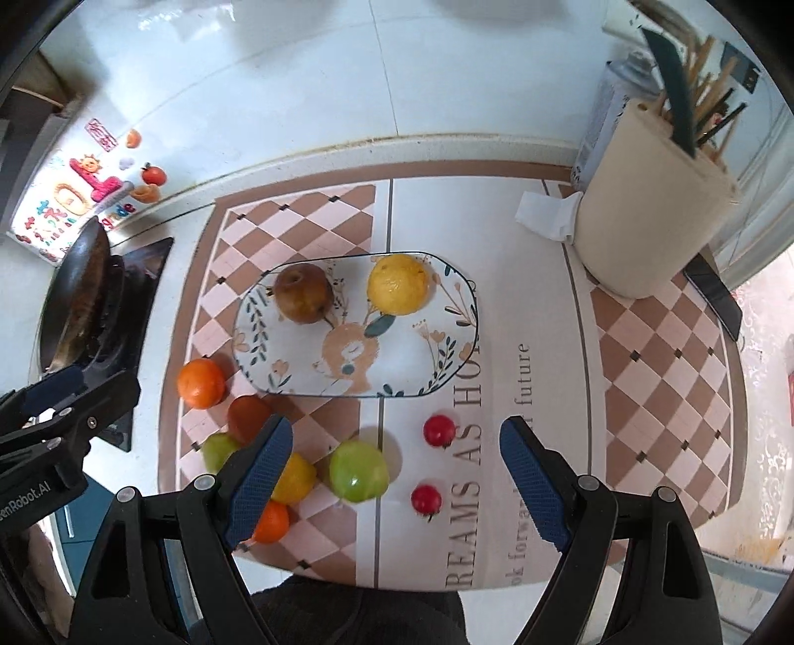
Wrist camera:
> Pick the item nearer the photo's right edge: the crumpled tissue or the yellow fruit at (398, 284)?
The crumpled tissue.
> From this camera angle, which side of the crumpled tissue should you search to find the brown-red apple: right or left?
Left.
